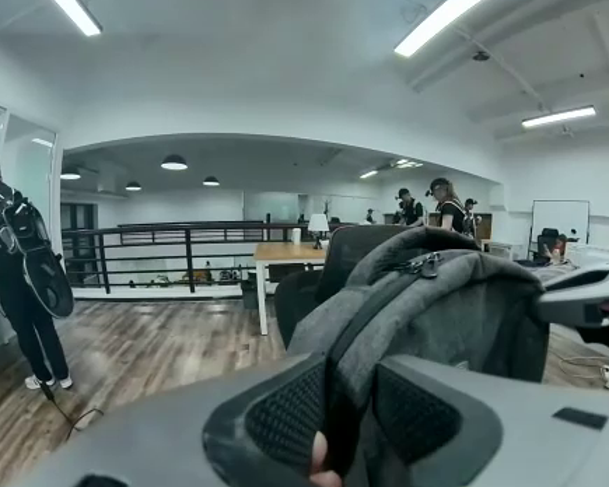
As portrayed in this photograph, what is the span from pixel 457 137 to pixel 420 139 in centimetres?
98.0

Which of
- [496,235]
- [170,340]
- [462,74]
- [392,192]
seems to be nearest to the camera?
[170,340]

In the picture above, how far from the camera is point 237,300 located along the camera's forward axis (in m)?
2.884

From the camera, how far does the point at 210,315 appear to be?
7.929ft

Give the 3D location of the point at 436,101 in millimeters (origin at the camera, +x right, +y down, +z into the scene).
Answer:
(2310, -2692, 2990)

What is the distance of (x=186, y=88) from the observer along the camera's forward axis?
7.917 feet

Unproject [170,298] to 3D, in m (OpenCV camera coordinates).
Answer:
(-1.935, 0.765, 2.820)

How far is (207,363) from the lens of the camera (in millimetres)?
1559

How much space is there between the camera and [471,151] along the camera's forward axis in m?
3.303

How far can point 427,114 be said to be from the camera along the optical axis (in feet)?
9.970

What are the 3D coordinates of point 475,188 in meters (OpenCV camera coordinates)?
(4.162, -1.430, 4.091)

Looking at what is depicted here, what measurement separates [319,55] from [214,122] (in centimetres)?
177.8

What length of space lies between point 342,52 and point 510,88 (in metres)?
2.912

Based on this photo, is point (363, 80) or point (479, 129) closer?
point (363, 80)

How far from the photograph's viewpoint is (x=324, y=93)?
2.716 metres

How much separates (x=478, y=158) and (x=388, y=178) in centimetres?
230.8

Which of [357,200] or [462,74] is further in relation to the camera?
[357,200]

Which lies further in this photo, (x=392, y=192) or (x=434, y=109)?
(x=392, y=192)

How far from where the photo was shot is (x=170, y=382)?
4.256ft

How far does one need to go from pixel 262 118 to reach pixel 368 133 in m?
1.583

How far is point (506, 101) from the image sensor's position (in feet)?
7.693

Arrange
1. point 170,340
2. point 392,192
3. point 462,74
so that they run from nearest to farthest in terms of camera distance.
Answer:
point 170,340 → point 462,74 → point 392,192

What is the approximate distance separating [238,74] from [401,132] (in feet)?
8.596
